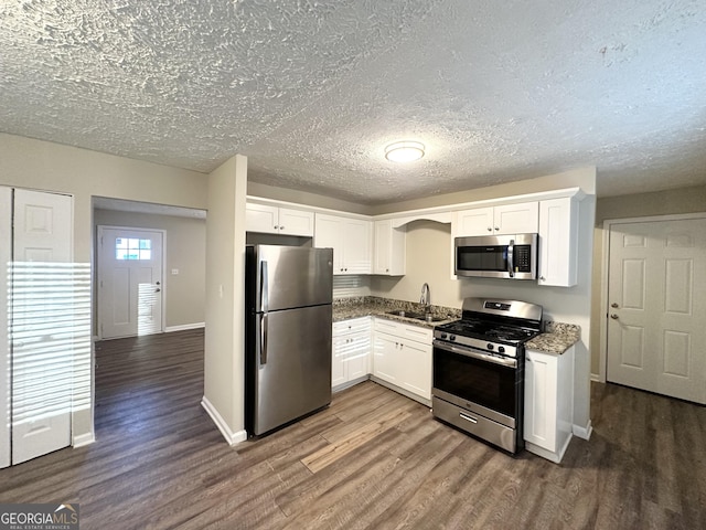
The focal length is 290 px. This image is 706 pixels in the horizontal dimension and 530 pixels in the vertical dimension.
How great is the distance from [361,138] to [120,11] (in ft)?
4.45

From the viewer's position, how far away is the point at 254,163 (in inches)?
106

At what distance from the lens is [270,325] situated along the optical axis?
2.54m

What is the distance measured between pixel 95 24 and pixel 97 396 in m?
3.68

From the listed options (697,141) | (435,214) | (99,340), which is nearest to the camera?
(697,141)

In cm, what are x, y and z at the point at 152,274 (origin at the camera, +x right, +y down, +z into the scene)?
(-401, 19, 584)

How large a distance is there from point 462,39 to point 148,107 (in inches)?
66.6

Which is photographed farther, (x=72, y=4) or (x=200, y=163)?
(x=200, y=163)

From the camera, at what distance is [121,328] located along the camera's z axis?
5.52 m

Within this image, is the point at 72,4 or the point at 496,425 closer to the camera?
the point at 72,4

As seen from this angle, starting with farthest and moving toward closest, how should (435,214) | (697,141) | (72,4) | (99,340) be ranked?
(99,340) > (435,214) > (697,141) > (72,4)

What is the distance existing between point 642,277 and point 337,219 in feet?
12.3

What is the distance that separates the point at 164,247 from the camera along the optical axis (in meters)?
5.96

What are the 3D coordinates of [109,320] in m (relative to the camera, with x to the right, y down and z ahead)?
(-4.49, 1.03, 5.39)

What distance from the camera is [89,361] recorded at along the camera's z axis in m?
2.41

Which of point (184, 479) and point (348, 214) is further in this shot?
point (348, 214)

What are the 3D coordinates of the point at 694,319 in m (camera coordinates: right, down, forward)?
(3.77, 0.60, 3.22)

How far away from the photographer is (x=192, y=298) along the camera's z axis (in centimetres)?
637

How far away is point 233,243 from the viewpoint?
2.46 meters

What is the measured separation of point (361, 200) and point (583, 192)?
2.53 m

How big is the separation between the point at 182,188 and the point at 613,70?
3191mm

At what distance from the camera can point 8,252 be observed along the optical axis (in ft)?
6.90

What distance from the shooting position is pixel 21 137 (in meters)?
2.09
